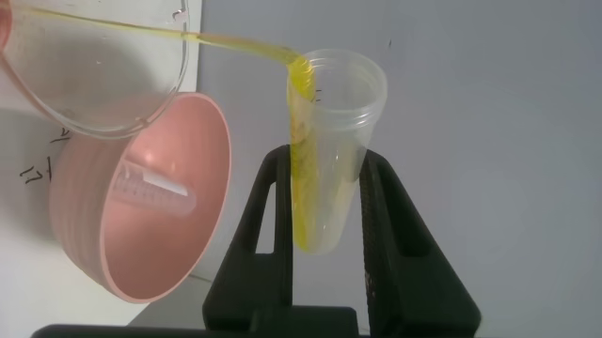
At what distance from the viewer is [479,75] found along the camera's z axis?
27.6 centimetres

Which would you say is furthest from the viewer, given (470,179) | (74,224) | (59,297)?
(470,179)

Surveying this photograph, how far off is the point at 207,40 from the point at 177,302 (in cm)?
35.5

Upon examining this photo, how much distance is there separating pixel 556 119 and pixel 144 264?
374 mm

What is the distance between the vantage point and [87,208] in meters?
0.154

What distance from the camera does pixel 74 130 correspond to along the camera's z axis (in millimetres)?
175

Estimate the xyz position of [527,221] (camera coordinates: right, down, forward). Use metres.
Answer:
(0.227, 0.048, 0.301)

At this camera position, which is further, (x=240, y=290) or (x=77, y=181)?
(x=77, y=181)

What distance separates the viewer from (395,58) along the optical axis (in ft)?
0.943

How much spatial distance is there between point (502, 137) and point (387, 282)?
10.86 inches

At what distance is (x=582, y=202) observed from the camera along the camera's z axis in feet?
0.935

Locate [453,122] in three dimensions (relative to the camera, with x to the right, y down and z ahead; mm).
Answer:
(148, -48, 291)

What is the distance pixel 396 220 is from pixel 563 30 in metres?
0.286

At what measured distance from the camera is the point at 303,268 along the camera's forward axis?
1.224 ft

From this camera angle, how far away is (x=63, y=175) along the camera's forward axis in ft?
0.547

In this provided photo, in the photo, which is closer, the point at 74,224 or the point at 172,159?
the point at 74,224

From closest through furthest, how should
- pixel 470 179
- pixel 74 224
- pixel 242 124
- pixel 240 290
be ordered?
pixel 240 290 < pixel 74 224 < pixel 470 179 < pixel 242 124

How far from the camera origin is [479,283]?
0.329 metres

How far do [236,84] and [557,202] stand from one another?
1.119 feet

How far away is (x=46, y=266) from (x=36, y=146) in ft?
0.278

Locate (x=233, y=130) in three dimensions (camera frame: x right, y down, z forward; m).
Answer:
(-0.073, -0.048, 0.344)

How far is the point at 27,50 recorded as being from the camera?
0.167 meters

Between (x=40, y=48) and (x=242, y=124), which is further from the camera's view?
(x=242, y=124)
